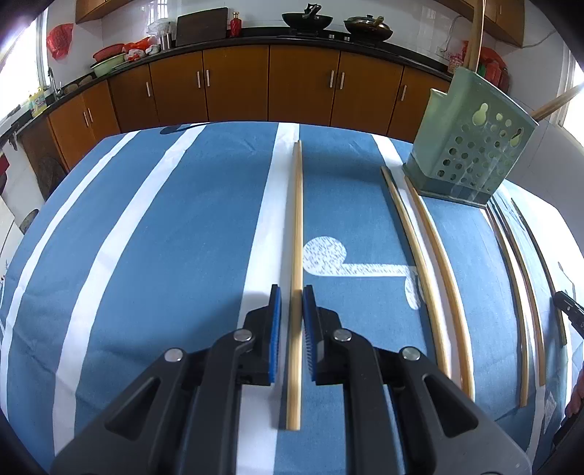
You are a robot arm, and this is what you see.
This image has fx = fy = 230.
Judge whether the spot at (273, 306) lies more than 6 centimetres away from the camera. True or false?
true
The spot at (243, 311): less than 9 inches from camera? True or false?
true
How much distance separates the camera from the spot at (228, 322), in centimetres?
approx. 11.9 centimetres
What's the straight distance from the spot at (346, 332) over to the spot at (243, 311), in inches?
approx. 2.6 inches
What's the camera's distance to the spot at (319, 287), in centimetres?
approx. 13.7 centimetres
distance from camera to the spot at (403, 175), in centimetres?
approx. 23.0 centimetres
